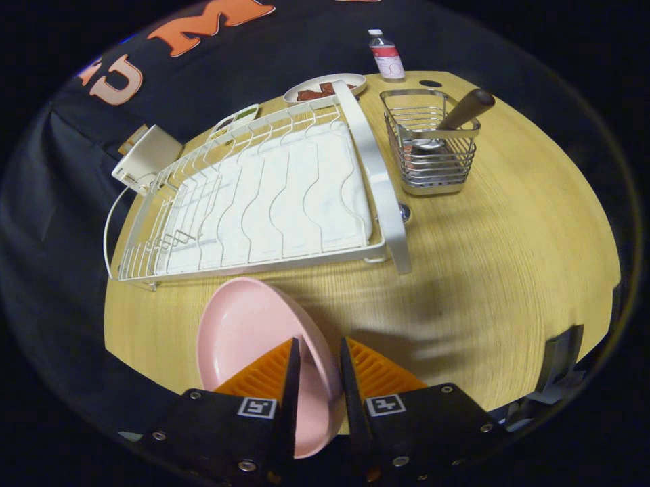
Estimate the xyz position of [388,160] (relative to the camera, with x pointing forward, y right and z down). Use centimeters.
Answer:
(23.9, 7.5, -11.3)

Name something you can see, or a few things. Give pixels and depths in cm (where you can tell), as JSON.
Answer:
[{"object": "brown wooden handle", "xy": [465, 109]}, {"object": "pale wooden worktop", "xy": [484, 270], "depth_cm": 14.8}, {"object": "red label", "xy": [386, 58]}, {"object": "cable", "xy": [105, 237]}]

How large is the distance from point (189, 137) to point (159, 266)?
2.140 ft

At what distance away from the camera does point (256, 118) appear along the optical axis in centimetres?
43.4

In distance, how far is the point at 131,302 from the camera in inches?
12.24

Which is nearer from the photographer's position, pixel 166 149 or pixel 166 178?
pixel 166 178

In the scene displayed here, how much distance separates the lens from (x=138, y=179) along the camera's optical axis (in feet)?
1.266

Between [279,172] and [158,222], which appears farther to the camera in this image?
[158,222]

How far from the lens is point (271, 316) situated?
17.0 cm

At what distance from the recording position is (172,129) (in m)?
0.569

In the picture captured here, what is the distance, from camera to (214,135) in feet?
1.438

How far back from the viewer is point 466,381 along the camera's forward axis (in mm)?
115

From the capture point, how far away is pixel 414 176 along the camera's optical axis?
17.3cm

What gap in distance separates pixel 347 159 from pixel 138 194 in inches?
28.46

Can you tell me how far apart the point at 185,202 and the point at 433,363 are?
0.436 metres

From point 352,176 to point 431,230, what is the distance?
0.109 metres

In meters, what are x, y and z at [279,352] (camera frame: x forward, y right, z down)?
(0.118, -0.027, 0.076)
